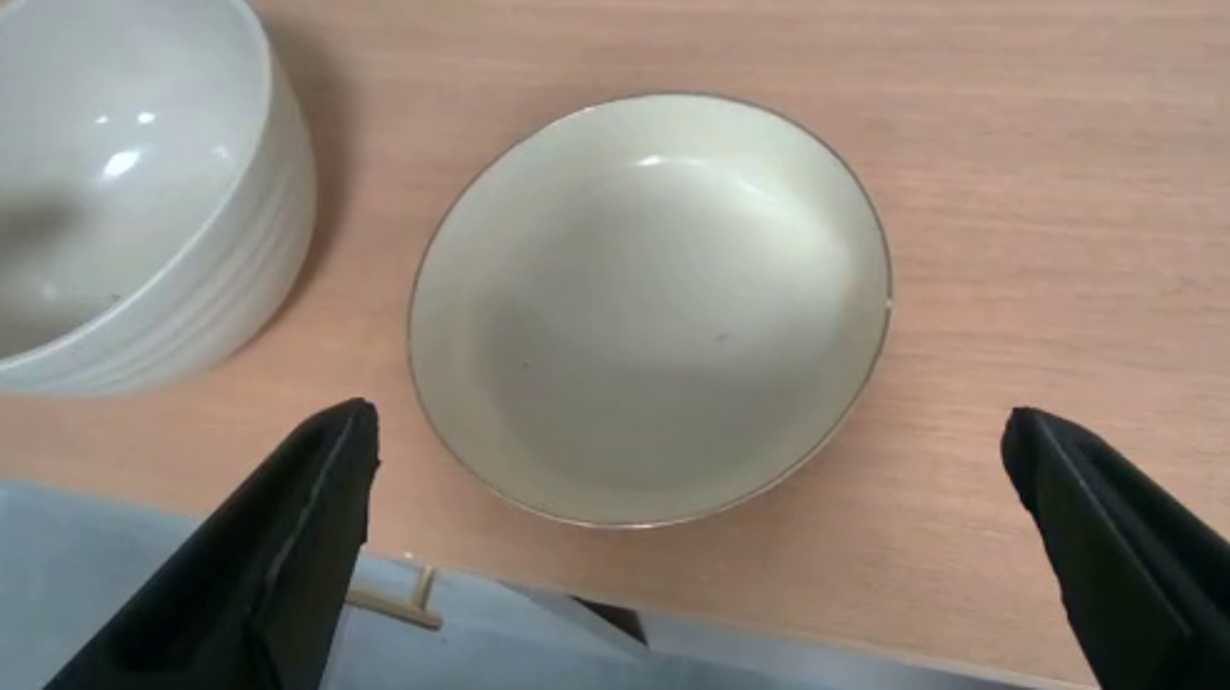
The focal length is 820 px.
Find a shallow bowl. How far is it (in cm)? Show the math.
Position in the image: (653, 298)
Edges: (408, 359), (889, 263)
Size in the image = √((889 - 408)² + (359 - 263)²) = 490 px
Actual size ≈ 14.3 cm
Distance from the camera = focal length · actual size / size in the image = 820 · 14.3 / 490 = 23.9 cm
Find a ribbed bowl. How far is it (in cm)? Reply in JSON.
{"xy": [78, 186], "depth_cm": 28.8}
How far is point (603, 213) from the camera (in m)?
0.270
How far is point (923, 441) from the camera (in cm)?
22.2
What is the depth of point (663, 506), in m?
0.224
